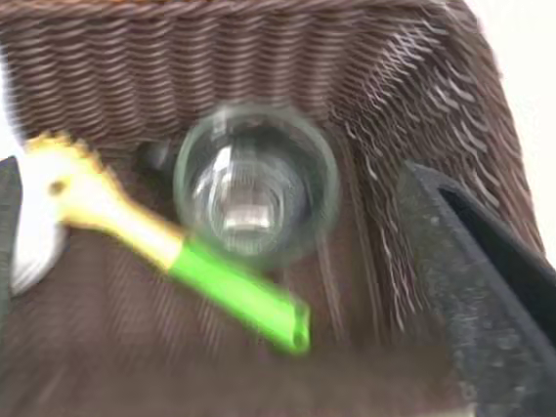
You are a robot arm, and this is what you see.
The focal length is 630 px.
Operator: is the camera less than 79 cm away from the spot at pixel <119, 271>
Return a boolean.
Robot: True
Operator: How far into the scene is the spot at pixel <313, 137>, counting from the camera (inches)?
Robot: 13.9 in.
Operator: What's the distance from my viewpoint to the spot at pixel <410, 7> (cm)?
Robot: 31.1 cm.
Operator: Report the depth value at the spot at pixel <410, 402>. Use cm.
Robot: 25.4 cm.
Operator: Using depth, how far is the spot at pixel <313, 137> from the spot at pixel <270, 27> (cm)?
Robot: 6.8 cm.
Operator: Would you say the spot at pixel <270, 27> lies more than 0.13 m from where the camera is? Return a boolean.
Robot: True
